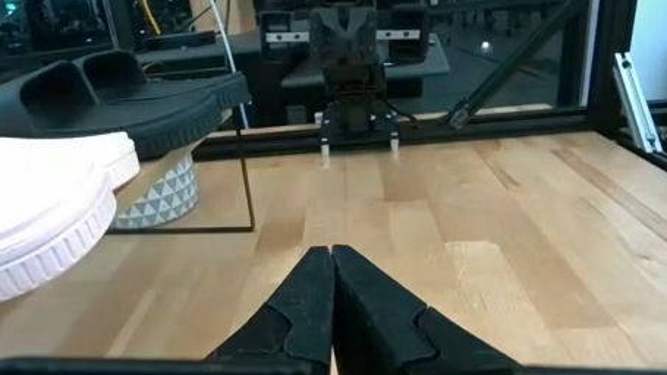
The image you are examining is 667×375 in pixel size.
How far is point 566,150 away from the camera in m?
0.688

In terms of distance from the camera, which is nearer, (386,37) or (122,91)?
(122,91)

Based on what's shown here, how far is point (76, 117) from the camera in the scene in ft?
1.137

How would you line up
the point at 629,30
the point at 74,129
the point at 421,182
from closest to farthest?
the point at 74,129 → the point at 421,182 → the point at 629,30

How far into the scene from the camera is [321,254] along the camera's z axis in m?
0.098

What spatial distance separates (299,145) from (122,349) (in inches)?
18.45

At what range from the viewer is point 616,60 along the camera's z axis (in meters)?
0.694

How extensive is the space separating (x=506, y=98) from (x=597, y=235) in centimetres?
39.1

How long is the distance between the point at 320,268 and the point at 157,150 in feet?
0.822

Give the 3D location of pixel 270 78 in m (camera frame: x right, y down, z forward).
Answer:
(-0.143, -0.244, 1.048)

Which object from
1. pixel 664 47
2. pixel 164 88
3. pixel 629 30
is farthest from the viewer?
pixel 664 47

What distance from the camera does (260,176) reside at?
26.98 inches

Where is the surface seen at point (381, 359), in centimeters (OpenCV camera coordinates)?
(0.6, 2.4, 6.6)

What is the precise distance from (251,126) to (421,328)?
41.99 inches

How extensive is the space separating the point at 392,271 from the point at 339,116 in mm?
375

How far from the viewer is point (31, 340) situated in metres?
0.370

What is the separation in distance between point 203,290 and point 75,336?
0.111 metres

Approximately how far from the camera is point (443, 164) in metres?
0.671

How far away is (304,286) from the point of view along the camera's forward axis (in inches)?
3.19

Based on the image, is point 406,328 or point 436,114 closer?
point 406,328

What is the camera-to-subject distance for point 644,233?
18.32 inches

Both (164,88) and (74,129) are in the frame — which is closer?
(74,129)

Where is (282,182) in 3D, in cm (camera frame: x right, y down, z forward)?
(-7.3, -0.7, 66.0)
